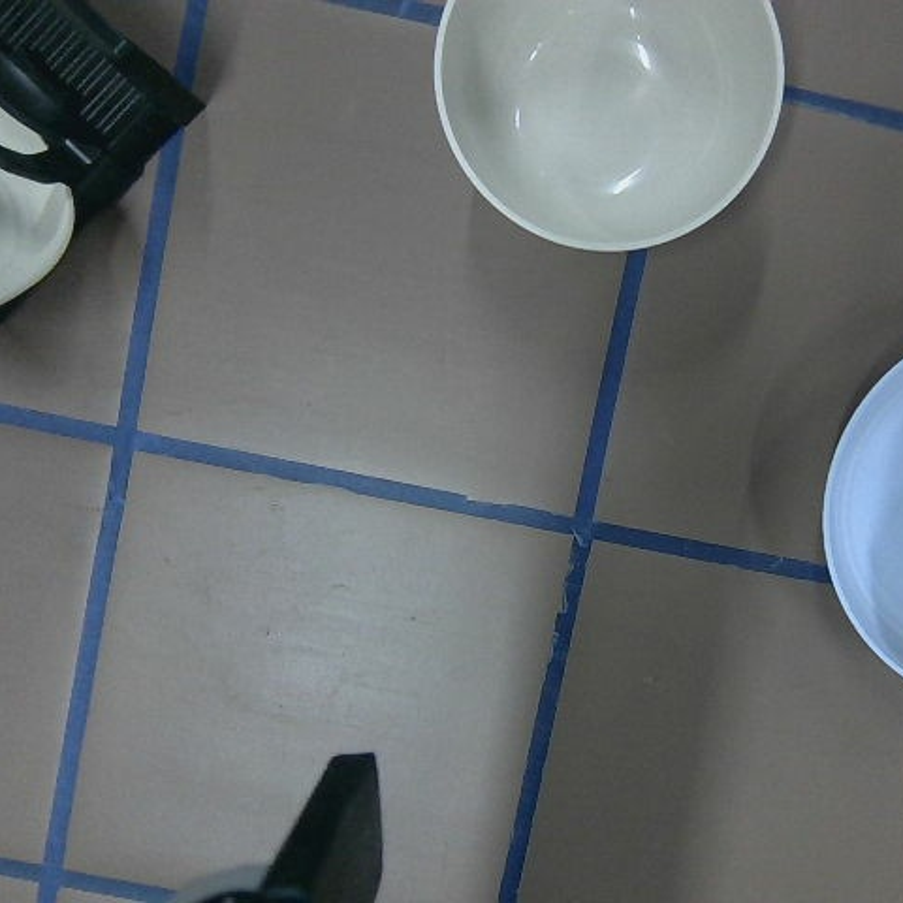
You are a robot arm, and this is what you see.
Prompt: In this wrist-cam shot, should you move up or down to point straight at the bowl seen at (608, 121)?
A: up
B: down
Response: A

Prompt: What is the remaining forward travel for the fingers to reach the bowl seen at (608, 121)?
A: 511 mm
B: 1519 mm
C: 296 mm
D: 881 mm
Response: C

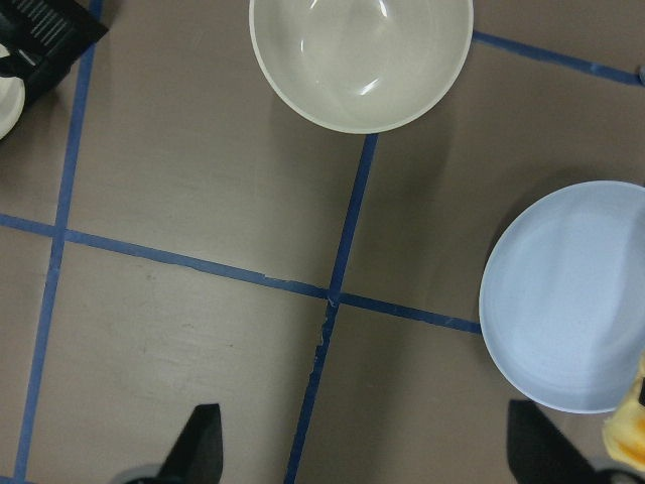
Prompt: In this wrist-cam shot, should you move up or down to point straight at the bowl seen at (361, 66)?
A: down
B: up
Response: B

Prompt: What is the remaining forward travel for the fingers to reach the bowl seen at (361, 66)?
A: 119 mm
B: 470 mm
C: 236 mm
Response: C

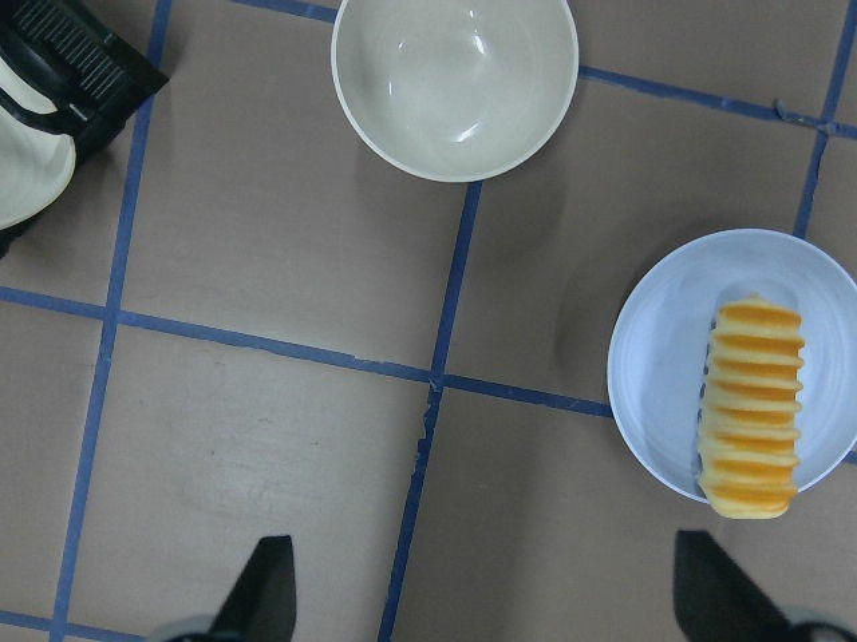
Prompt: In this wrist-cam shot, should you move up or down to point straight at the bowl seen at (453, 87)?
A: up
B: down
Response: A

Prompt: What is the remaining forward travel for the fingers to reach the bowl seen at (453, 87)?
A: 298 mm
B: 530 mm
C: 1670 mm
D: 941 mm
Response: A

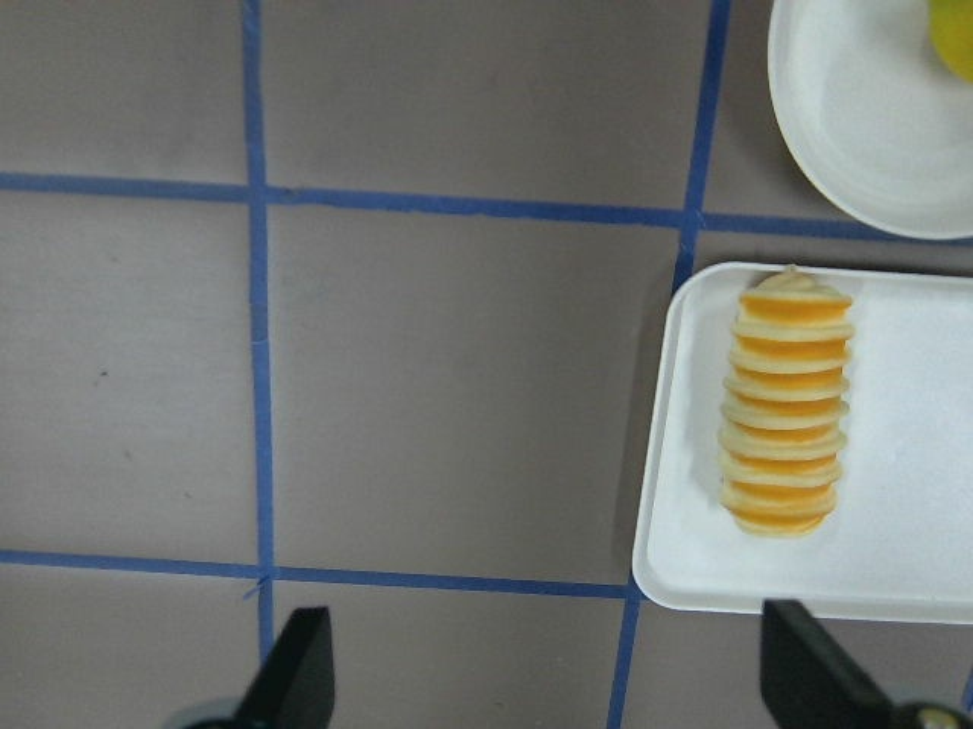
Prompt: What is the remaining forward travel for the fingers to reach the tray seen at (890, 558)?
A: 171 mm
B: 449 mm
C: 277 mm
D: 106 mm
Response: C

